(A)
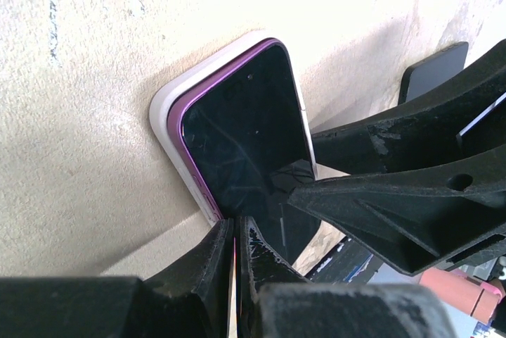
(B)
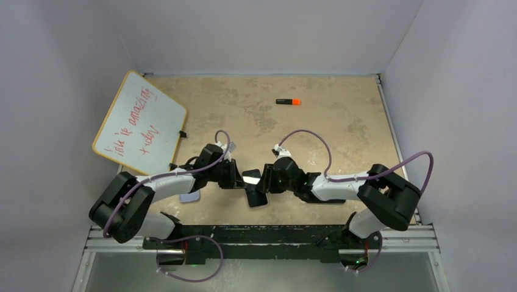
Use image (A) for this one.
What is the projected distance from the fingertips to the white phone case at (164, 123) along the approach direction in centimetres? about 1.2 centimetres
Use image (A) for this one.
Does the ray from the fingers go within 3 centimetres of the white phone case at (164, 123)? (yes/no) no
